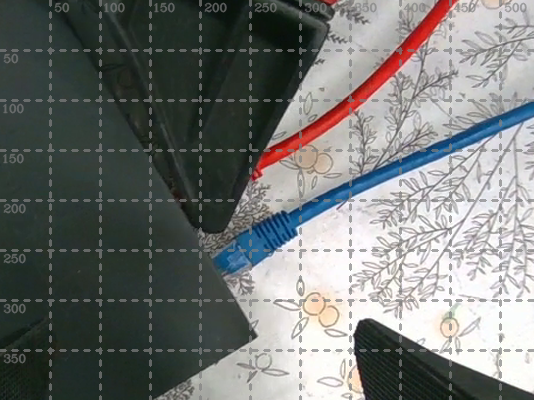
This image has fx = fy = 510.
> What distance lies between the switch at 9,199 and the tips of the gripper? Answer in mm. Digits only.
86
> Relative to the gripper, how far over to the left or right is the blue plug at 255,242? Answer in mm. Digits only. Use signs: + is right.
18
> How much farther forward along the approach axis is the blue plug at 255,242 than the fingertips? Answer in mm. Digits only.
46
